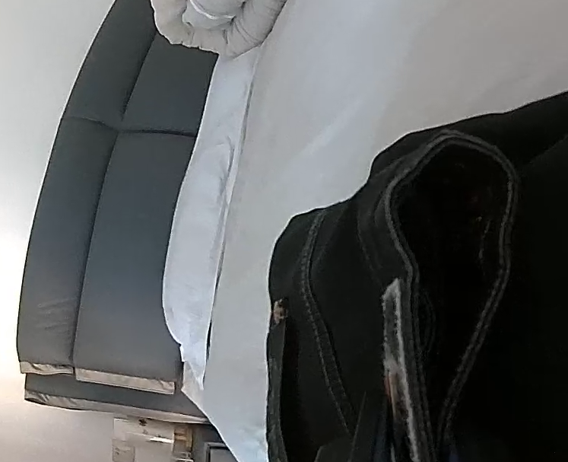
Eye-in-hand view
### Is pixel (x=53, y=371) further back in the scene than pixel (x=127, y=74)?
no

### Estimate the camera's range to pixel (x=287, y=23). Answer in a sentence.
The picture puts pixel (x=287, y=23) at a depth of 89 centimeters.

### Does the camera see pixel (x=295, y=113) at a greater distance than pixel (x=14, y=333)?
no

